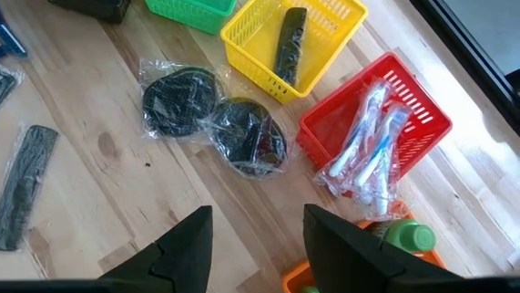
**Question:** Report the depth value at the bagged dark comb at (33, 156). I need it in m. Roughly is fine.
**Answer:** 0.30 metres

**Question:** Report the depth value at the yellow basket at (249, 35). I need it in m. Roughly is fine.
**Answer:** 0.37 metres

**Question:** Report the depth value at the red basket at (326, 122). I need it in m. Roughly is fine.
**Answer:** 0.37 metres

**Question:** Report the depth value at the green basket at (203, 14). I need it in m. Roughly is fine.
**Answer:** 0.32 metres

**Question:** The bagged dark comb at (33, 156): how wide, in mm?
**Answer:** 32 millimetres

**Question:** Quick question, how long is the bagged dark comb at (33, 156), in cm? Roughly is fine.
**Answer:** 13 centimetres

